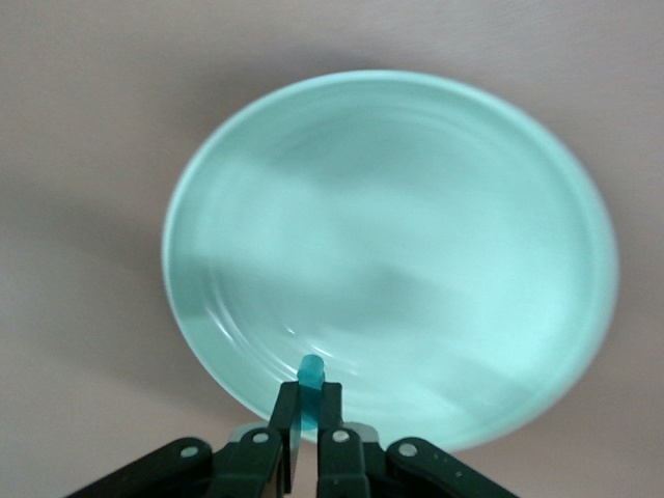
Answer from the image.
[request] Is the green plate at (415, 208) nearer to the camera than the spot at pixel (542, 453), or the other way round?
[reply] The green plate at (415, 208).
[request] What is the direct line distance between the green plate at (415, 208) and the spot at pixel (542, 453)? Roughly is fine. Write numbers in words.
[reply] One hundred eighty-two millimetres.
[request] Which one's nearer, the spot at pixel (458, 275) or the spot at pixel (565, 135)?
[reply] The spot at pixel (565, 135).
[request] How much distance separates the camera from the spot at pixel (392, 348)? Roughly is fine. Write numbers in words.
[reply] Two hundred fourteen millimetres.
